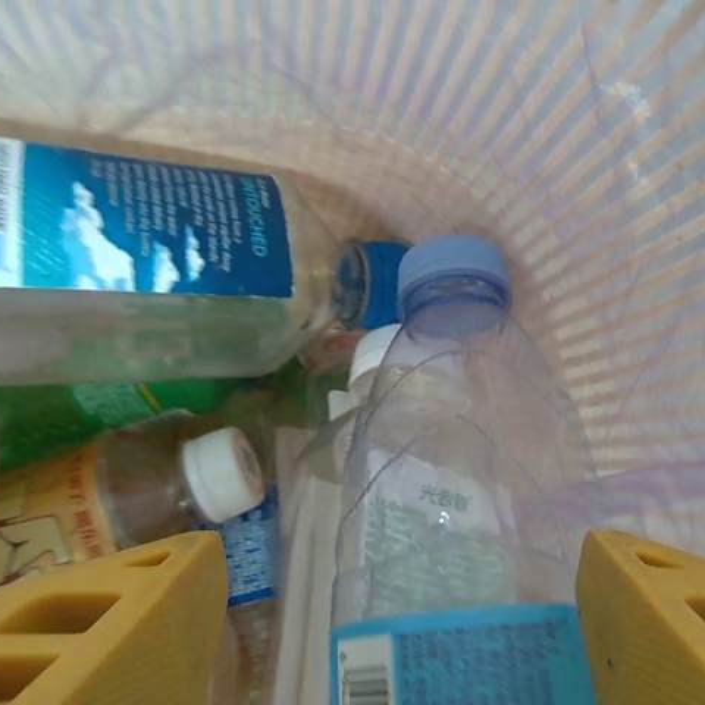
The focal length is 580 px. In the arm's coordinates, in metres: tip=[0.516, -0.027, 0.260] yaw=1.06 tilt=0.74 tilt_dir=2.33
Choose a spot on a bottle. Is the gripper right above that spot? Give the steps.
Bottle: pixel (87, 268)
Where the gripper would land: (386, 550)
Error right in the image ≈ -0.063 m
Error up in the image ≈ 0.059 m
Image right, in the arm's axes = (cos(yaw), sin(yaw)) = (cos(1.06), sin(1.06)) = (0.489, 0.872)
Image up, in the arm's axes = (-sin(yaw), cos(yaw)) = (-0.872, 0.489)
Move = error right × image right + error up × image up = -0.063 × (0.489, 0.872) + 0.059 × (-0.872, 0.489) = (-0.082, -0.026) m
New position = tip + move = (0.516, -0.027) + (-0.082, -0.026) = (0.434, -0.053) m
Length of the move = √((-0.082)² + (-0.026)²) = 0.086 m
Lined up (within 0.02 m)? 0.086 ≥ 0.02, so no
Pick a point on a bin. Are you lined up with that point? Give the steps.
Bin: pixel (658, 160)
Where the gripper would land: (386, 550)
Error right in the image ≈ 0.045 m
Error up in the image ≈ 0.071 m
Image right, in the arm's axes = (cos(yaw), sin(yaw)) = (cos(1.06), sin(1.06)) = (0.489, 0.872)
Image up, in the arm's axes = (-sin(yaw), cos(yaw)) = (-0.872, 0.489)
Move = error right × image right + error up × image up = 0.045 × (0.489, 0.872) + 0.071 × (-0.872, 0.489) = (-0.040, 0.074) m
New position = tip + move = (0.516, -0.027) + (-0.040, 0.074) = (0.476, 0.047) m
Length of the move = √((-0.040)² + 0.074²) = 0.084 m
Lined up (within 0.02 m)? 0.084 ≥ 0.02, so no
